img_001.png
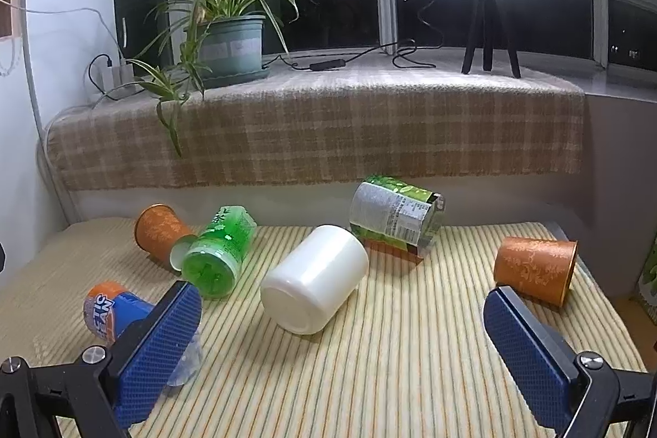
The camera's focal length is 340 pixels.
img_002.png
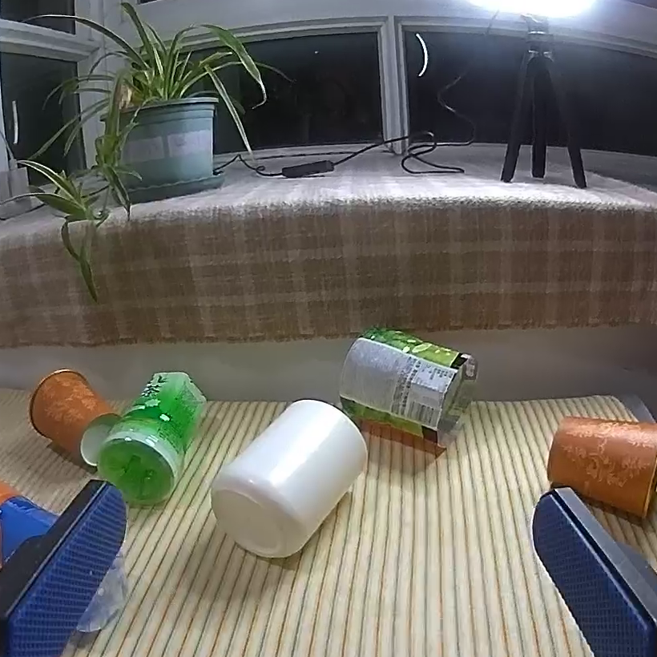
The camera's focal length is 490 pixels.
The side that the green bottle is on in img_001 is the left.
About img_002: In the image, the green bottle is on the left.
